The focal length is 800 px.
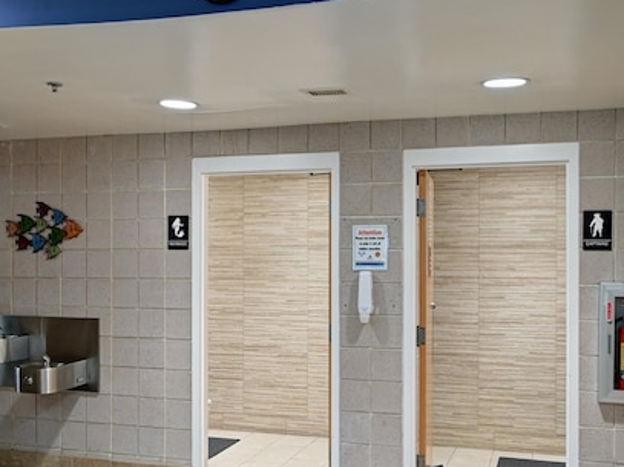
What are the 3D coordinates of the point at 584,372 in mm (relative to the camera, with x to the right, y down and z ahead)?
(1456, 747, 4316)

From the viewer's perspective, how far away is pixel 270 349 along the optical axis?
6.55 m

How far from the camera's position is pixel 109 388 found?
512 centimetres

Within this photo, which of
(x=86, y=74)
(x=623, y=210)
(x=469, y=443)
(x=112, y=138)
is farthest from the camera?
(x=469, y=443)

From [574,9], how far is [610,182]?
6.48 feet

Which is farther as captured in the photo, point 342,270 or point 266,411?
point 266,411

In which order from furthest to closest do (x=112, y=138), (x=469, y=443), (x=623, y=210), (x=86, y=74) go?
(x=469, y=443) > (x=112, y=138) > (x=623, y=210) > (x=86, y=74)

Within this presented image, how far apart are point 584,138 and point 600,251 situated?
613 millimetres

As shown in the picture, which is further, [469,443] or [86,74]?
[469,443]

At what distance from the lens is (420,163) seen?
15.0 feet

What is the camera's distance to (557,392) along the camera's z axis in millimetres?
5900

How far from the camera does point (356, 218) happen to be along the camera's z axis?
468cm

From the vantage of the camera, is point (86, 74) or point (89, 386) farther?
point (89, 386)

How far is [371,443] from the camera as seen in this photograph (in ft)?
15.2

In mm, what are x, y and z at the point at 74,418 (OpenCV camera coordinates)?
(-1566, 1222, 5182)

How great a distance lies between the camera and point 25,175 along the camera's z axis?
17.4ft

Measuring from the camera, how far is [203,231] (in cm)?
498

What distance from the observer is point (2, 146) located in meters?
5.37

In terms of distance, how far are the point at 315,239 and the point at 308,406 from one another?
1357mm

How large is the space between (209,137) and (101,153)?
0.76 metres

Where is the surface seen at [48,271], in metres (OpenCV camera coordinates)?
(-1.75, 0.25, 5.24)

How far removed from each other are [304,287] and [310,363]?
0.62 m

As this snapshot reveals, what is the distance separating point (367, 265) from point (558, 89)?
1.45 meters
